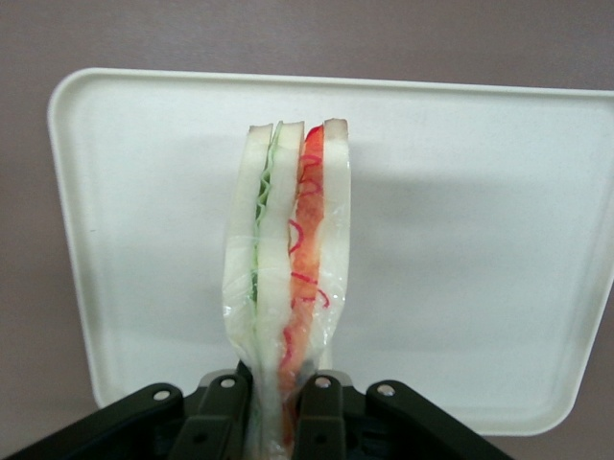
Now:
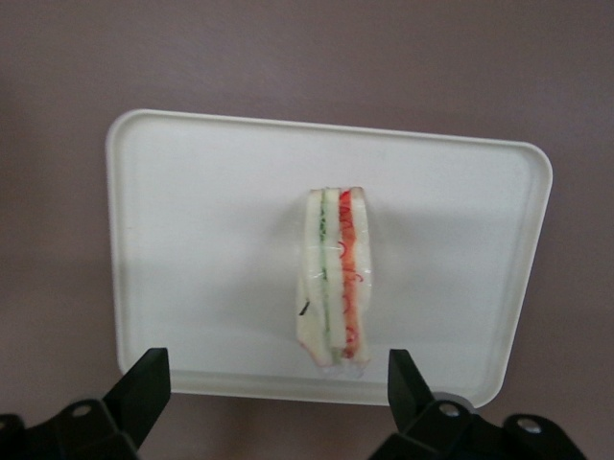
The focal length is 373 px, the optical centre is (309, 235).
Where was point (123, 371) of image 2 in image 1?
[99, 405]
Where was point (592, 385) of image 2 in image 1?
out of view
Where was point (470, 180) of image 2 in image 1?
[539, 148]
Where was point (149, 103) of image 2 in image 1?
[101, 59]
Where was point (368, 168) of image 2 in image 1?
[403, 137]
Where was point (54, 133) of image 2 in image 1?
out of view
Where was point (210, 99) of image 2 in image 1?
[185, 49]
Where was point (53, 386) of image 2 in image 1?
[14, 427]
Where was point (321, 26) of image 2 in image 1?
out of view
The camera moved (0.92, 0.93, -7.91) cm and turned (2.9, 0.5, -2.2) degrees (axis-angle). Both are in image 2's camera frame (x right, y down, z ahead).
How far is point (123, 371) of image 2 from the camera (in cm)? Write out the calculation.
Same point in image 1: (99, 405)
Lens distortion: small
With the camera's turn undone = (99, 405) rotated by (-2.9, -0.5, 2.2) degrees = (83, 421)
Disparity in y = 421 − 371 = 50 px
Pixels from centre = 421 − 235 = 186 px
Depth = (focal length × move down − pixels from centre × move ahead) ÷ disparity = (373 × 0.93 − 186 × (-7.91)) ÷ 50 = (346.89 − (-1471.26)) ÷ 50 = 1818.15 ÷ 50 = 36.4 cm
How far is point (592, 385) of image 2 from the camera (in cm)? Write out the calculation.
Same point in image 1: out of view, so can't triangulate
Depth ≈ 37.9 cm
